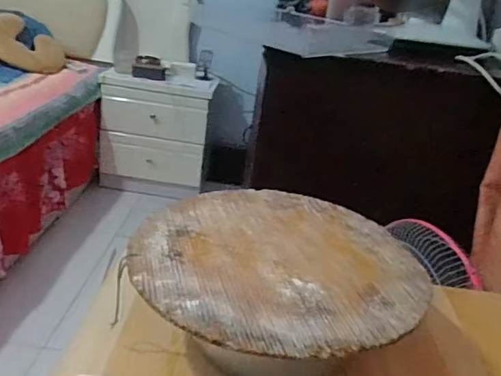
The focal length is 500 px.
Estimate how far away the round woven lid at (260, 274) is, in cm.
63.2
